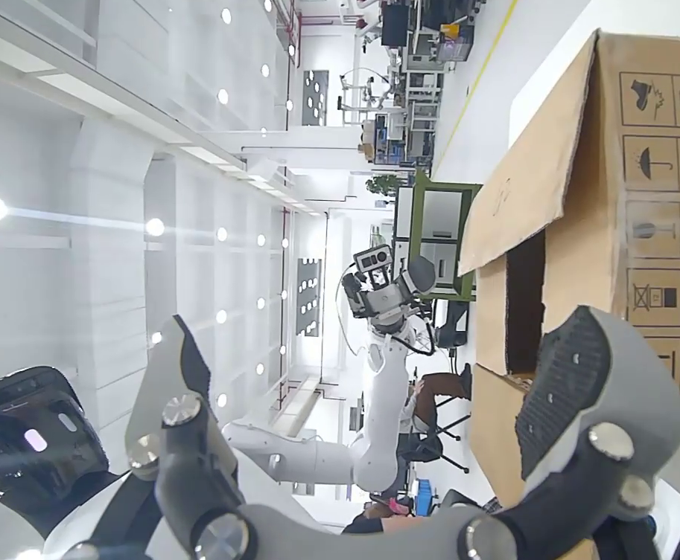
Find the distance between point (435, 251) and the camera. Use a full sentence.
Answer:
The camera is separated from point (435, 251) by 2.22 metres.
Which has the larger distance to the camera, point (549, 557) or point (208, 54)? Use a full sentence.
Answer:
Checking point (549, 557) against point (208, 54), the farther from the camera turns out to be point (208, 54).
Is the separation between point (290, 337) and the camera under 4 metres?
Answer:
no
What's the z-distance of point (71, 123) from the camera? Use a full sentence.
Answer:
The distance from the camera to point (71, 123) is 3.98 metres.
